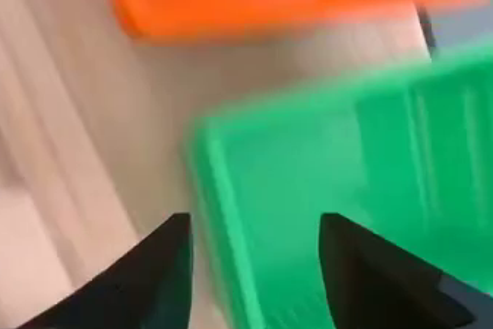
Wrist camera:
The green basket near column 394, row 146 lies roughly 355 mm from the fingertips.
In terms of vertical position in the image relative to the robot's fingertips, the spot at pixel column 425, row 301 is further down.
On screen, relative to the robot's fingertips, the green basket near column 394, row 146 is higher.
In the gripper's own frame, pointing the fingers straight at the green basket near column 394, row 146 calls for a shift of 149 mm right and 93 mm down.
